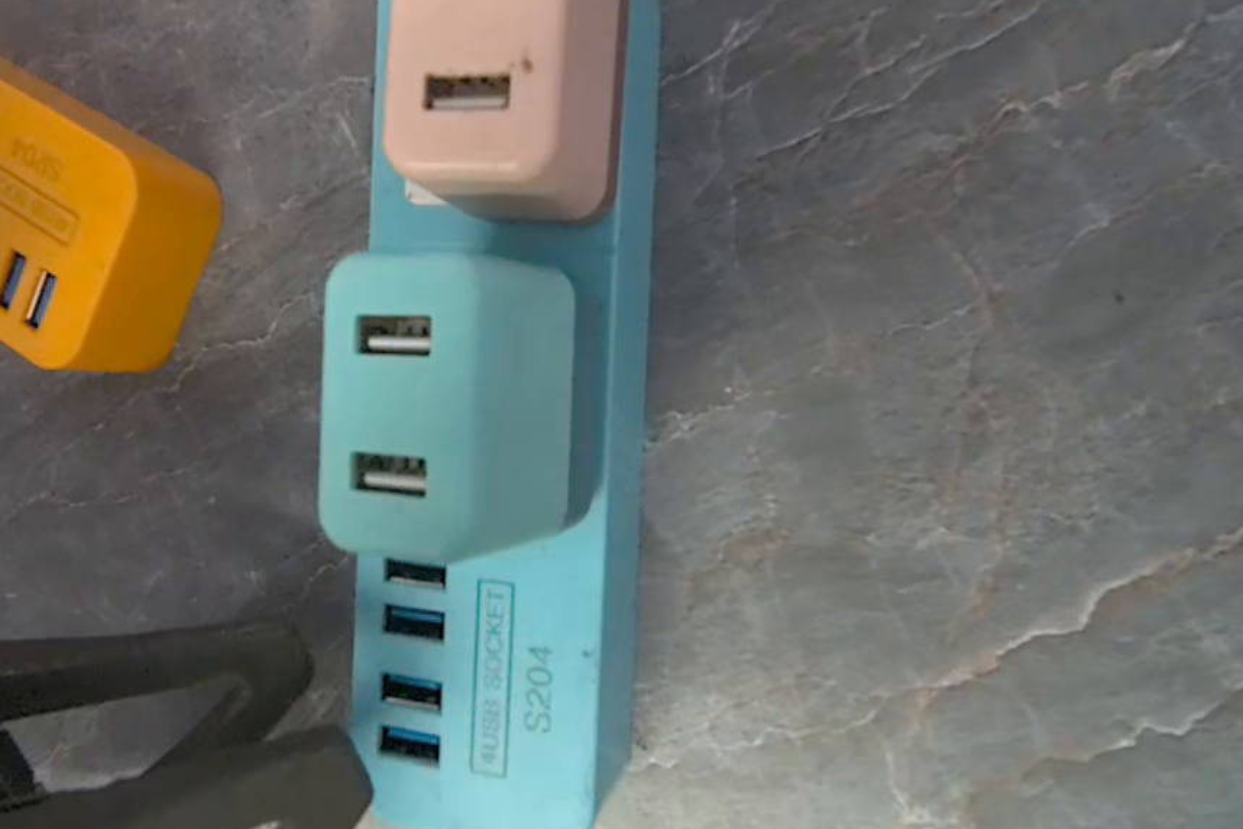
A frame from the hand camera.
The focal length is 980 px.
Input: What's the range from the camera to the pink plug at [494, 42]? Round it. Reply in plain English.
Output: The image puts the pink plug at [494, 42] at a depth of 13 centimetres.
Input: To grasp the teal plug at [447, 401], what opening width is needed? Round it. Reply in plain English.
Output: The span of the teal plug at [447, 401] from edge to edge is 4 centimetres.
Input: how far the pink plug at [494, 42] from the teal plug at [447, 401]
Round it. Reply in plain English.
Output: The 3D distance between the pink plug at [494, 42] and the teal plug at [447, 401] comes to 5 centimetres.
